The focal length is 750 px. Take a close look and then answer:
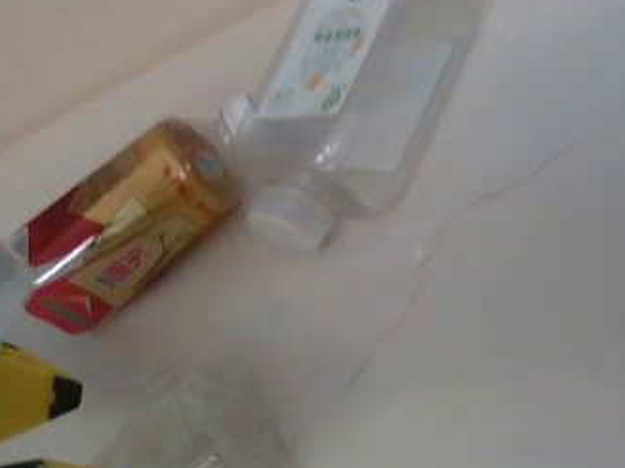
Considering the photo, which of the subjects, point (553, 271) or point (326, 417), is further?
point (326, 417)

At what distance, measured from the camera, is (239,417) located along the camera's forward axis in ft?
1.109

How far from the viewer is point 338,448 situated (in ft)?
1.052

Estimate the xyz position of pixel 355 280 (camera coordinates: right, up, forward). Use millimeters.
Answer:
(21, -23, 367)

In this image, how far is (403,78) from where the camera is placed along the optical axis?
1.256 ft

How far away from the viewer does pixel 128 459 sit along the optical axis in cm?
32.0

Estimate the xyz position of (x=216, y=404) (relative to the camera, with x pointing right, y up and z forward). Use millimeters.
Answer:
(-43, -76, 329)

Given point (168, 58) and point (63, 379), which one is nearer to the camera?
point (63, 379)

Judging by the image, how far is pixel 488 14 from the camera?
1.350ft

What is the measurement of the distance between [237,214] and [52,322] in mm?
131

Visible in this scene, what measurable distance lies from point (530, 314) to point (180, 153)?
0.212 metres

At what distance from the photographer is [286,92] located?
1.287ft

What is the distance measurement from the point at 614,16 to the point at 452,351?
0.579ft

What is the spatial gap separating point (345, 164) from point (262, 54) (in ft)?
0.659

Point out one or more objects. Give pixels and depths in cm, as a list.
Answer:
- white-labelled bottle (362, 65): 36.4 cm
- brown-labelled bottle (124, 236): 42.1 cm

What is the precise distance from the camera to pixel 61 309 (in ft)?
1.458

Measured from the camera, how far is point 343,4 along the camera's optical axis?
1.312 ft

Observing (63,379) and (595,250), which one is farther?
(63,379)
